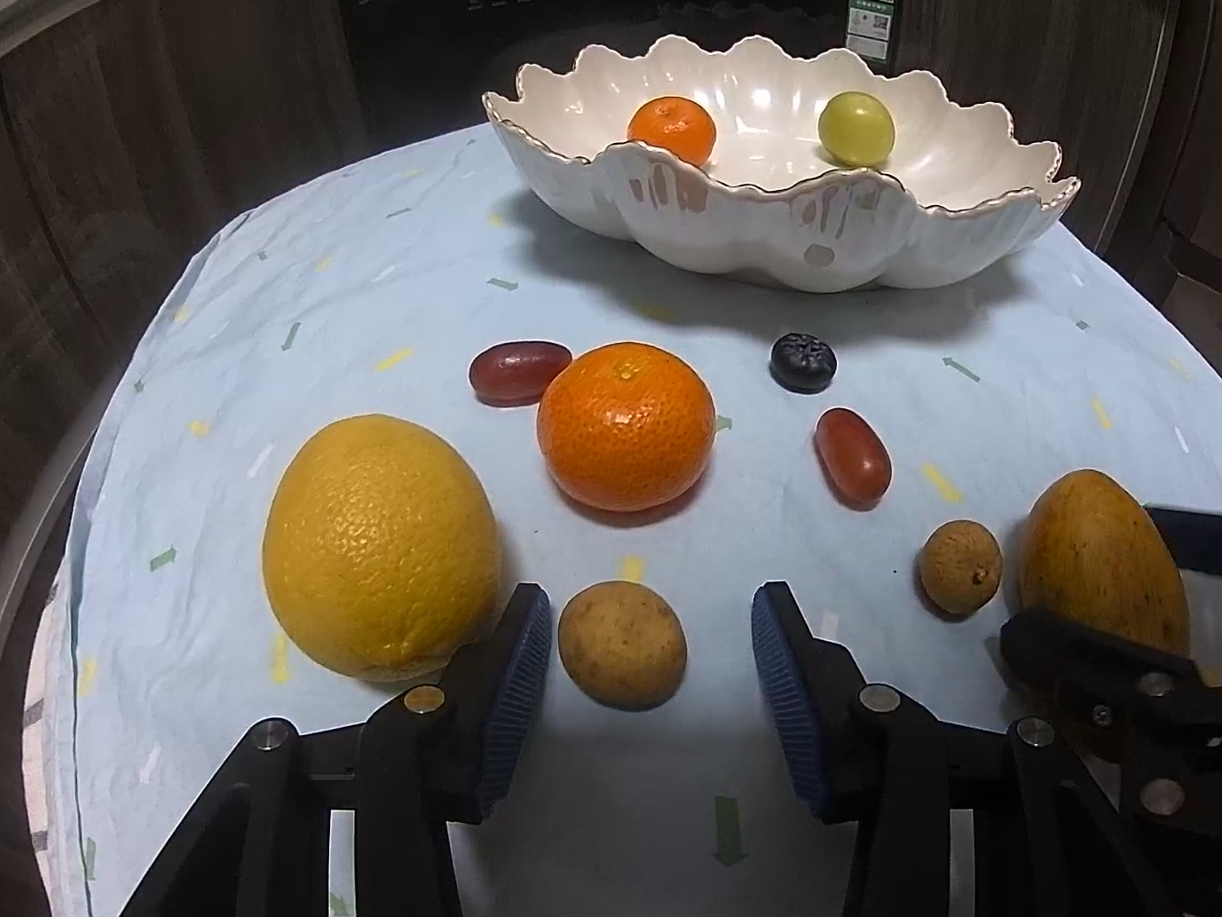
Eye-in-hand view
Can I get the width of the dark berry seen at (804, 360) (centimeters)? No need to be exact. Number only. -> 2
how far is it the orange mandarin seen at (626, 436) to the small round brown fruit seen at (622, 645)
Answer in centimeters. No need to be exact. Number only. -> 5
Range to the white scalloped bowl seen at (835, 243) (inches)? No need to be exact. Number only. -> 6
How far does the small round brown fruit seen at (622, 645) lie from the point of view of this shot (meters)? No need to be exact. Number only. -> 0.10
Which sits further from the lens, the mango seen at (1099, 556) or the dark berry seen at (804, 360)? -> dark berry
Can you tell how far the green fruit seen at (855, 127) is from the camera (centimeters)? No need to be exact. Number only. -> 26
